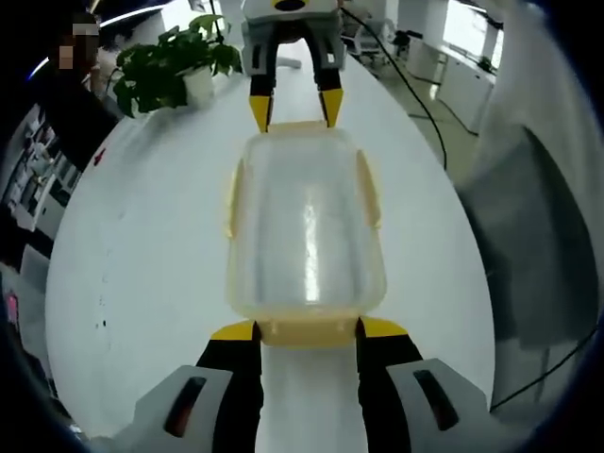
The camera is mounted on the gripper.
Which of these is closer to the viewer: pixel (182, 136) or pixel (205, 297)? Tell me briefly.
Pixel (205, 297) is closer.
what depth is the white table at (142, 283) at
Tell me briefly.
Somewhere near 20.7 centimeters.
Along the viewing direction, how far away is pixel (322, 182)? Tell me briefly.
22.9 centimeters.
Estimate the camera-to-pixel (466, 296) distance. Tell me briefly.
Roughly 18.0 centimeters from the viewpoint.
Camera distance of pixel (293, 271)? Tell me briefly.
It's about 18.5 centimeters away.
